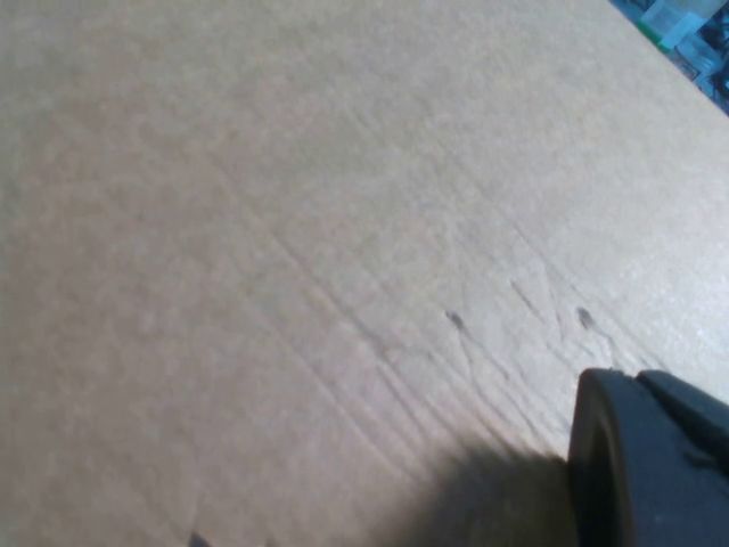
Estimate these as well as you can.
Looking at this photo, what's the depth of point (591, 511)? 0.104 m
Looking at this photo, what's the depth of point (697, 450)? 0.092 m
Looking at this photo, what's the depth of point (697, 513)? 0.077 m
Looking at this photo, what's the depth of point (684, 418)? 0.100 m
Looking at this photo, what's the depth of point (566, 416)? 0.175 m
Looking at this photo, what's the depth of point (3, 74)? 0.151 m
